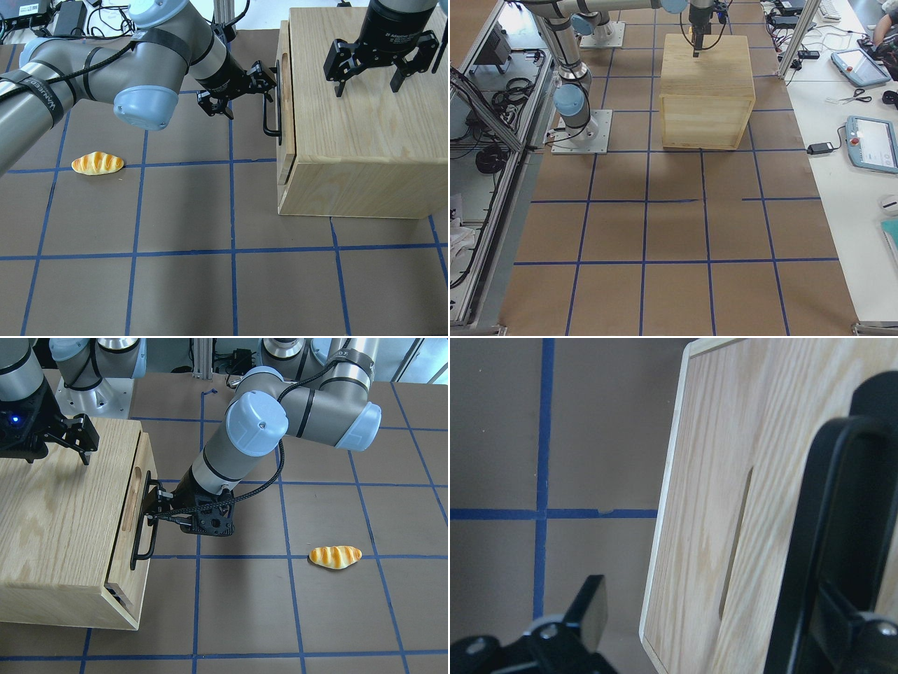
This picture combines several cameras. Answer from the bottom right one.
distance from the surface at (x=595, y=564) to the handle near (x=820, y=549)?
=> About 10.5 inches
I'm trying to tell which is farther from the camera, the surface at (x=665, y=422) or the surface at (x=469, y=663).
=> The surface at (x=665, y=422)
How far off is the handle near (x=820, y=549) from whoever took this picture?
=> About 5.1 inches
